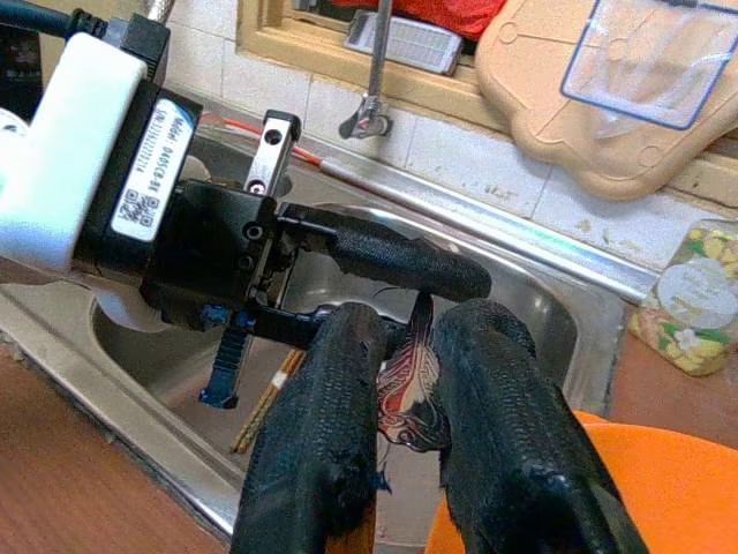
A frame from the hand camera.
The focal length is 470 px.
Question: How much larger is the depth of pixel (343, 51) than that of pixel (683, 121)? (Unit: mm)
Answer: 244 millimeters.

Question: What's the camera's distance to pixel (382, 129)? (Unit: mm)
Answer: 617 millimeters.

Question: When you look at this picture and think about how far things are from the camera, which would you say is nearer, pixel (247, 51) or pixel (123, 516)?
Answer: Pixel (123, 516).

Question: Quick check: how far is pixel (343, 51) from pixel (432, 29)? (Unit: mm)
Answer: 140 millimeters.

Question: What's the depth to pixel (195, 361)? (Unit: mm)
Answer: 492 millimeters.

Question: Work out how far pixel (432, 29) is from the camera's viewpoint. (Unit: mm)
Answer: 591 millimeters.

